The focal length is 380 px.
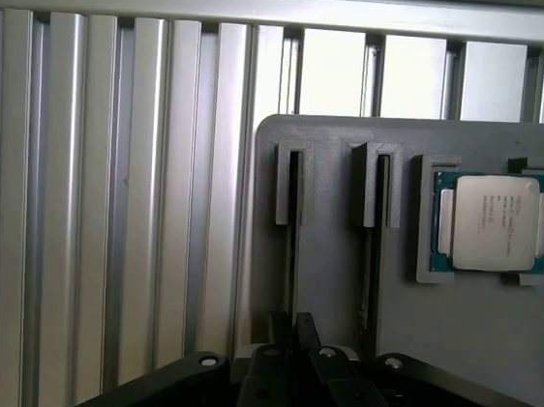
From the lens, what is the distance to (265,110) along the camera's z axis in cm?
18.4

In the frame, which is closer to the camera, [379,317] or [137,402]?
[137,402]

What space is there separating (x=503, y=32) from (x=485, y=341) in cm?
15.0

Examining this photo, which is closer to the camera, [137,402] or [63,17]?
[137,402]

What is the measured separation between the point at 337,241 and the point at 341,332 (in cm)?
4.3

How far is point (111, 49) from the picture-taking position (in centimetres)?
18.0

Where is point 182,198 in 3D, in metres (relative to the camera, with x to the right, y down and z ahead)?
(-0.043, -0.002, 0.183)

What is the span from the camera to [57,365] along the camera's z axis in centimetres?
17.9

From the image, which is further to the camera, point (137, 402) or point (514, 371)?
point (514, 371)

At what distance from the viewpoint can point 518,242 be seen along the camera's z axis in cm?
16.8

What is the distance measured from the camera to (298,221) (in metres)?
0.15

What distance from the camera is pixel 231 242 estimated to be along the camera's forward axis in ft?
0.60

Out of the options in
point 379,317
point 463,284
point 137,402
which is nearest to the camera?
point 137,402

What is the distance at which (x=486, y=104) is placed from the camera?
0.19 m

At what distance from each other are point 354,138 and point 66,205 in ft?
0.46

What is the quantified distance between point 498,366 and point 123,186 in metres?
0.20

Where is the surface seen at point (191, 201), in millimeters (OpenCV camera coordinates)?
(-39, -1, 184)

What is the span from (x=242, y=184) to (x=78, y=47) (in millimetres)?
102

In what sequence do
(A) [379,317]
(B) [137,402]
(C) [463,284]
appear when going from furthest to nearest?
(C) [463,284]
(A) [379,317]
(B) [137,402]

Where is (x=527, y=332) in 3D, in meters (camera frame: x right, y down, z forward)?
(0.122, 0.062, 0.183)

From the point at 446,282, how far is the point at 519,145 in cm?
7.4

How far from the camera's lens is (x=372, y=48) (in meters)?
0.19

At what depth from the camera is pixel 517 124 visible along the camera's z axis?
0.599 ft
